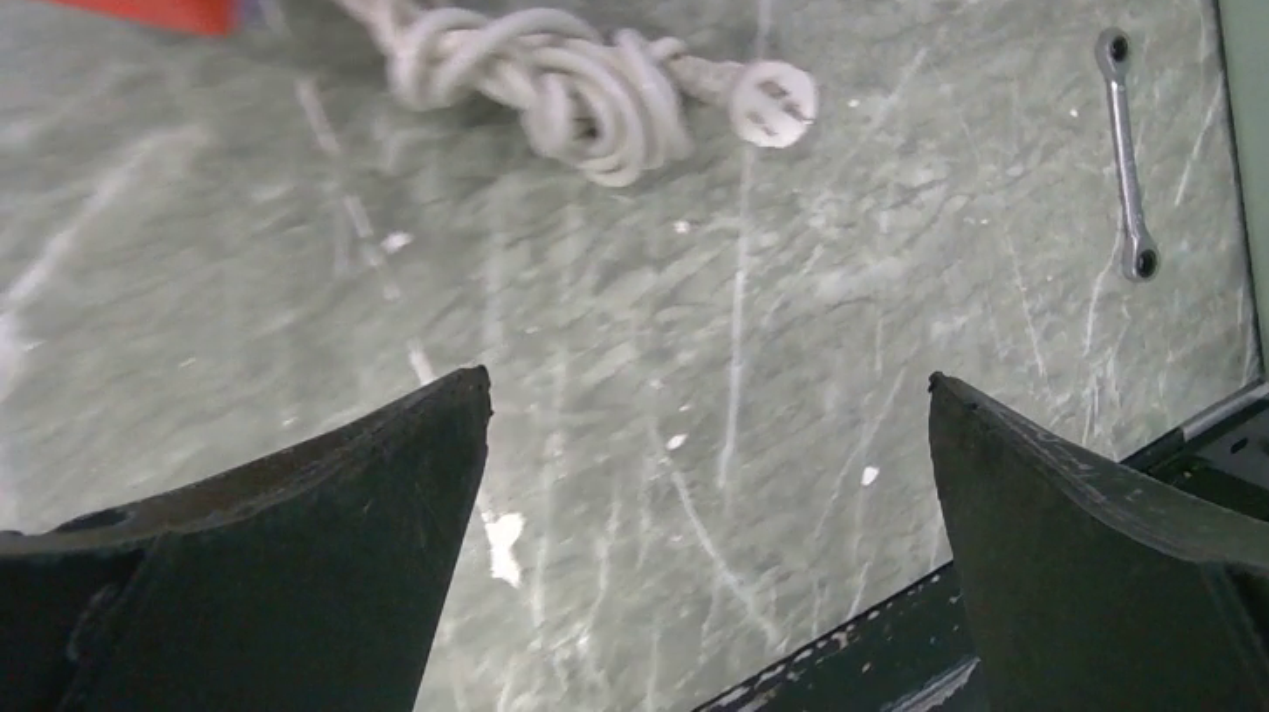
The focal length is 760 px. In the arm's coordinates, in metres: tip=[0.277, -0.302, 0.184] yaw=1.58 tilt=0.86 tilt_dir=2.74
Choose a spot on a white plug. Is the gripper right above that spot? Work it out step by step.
White plug: pixel (774, 91)
Going straight down, the gripper lands at: (546, 293)
Offset right in the image ≈ 0.081 m
Offset up in the image ≈ 0.080 m
Image right, in the arm's axes = (cos(yaw), sin(yaw)) = (cos(1.58), sin(1.58)) = (-0.009, 1.000)
Image up, in the arm's axes = (-sin(yaw), cos(yaw)) = (-1.000, -0.009)
Move = offset right × image right + offset up × image up = 0.081 × (-0.009, 1.000) + 0.080 × (-1.000, -0.009) = (-0.081, 0.080) m
New position = tip + move = (0.277, -0.302) + (-0.081, 0.080) = (0.196, -0.222) m
Distance to move = √((-0.081)² + 0.080²) = 0.114 m
Lined up (within 0.02 m)? 0.114 ≥ 0.02, so no
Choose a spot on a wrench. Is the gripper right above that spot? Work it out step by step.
Wrench: pixel (1112, 47)
Going straight down, the gripper lands at: (546, 293)
Offset right in the image ≈ 0.290 m
Offset up in the image ≈ 0.121 m
Image right, in the arm's axes = (cos(yaw), sin(yaw)) = (cos(1.58), sin(1.58)) = (-0.009, 1.000)
Image up, in the arm's axes = (-sin(yaw), cos(yaw)) = (-1.000, -0.009)
Move = offset right × image right + offset up × image up = 0.290 × (-0.009, 1.000) + 0.121 × (-1.000, -0.009) = (-0.124, 0.289) m
New position = tip + move = (0.277, -0.302) + (-0.124, 0.289) = (0.153, -0.013) m
Distance to move = √((-0.124)² + 0.289²) = 0.314 m
Lined up (within 0.02 m)? 0.314 ≥ 0.02, so no
